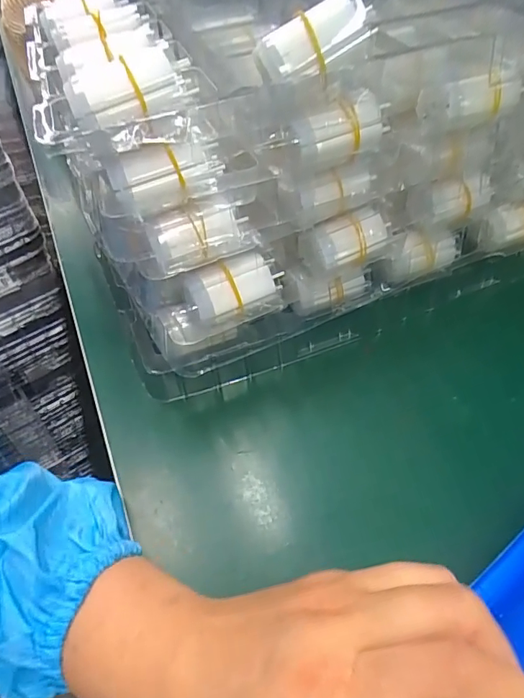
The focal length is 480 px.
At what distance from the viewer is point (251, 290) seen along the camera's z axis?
1.011 feet

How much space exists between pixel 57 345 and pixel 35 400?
0.096 meters

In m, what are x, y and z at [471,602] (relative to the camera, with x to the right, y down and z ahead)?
(0.072, 0.087, 0.165)

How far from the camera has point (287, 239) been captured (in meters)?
0.348

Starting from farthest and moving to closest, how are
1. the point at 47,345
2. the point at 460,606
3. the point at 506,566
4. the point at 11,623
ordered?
the point at 47,345 > the point at 506,566 > the point at 11,623 > the point at 460,606

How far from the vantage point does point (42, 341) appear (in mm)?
629

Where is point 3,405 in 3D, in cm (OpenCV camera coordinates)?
(-35.7, 7.8, 65.4)

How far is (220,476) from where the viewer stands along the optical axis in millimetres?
439

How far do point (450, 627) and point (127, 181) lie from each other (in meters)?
0.252

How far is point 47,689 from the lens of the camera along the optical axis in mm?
208

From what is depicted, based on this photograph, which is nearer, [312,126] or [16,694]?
[16,694]

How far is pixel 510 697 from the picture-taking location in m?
0.141

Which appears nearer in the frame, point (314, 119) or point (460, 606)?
point (460, 606)

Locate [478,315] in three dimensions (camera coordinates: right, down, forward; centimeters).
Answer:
(18.1, -2.8, 39.9)

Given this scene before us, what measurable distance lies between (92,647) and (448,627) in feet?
0.444

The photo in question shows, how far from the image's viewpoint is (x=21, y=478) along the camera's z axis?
255mm

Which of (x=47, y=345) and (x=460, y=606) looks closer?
(x=460, y=606)

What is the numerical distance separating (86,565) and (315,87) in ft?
0.911

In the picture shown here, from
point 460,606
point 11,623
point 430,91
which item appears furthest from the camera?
point 430,91

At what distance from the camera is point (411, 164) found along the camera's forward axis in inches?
12.91

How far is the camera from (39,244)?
0.558m

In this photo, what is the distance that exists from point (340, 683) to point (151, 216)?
0.239 metres

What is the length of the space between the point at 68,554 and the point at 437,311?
0.313m
